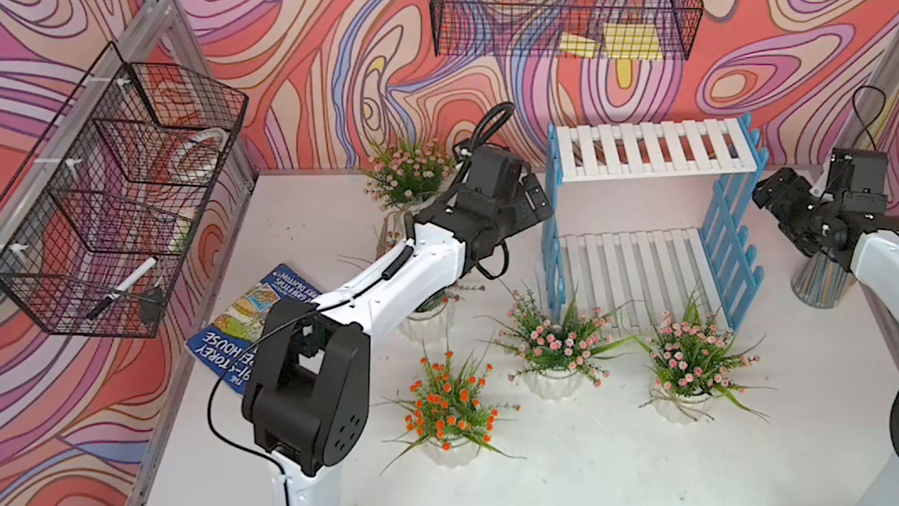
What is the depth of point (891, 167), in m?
1.103
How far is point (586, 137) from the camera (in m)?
0.889
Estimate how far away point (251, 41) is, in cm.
104.4
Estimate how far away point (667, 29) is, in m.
0.926
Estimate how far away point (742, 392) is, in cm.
80.0
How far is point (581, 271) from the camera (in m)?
1.059
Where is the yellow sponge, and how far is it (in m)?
(619, 45), 0.850 m
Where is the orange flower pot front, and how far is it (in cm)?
(443, 418), 75.0 cm
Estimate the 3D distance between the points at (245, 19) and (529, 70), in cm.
47.9
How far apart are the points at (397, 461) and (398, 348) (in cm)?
27.5
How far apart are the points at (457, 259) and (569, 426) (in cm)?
38.2
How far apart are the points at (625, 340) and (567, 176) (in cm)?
23.9
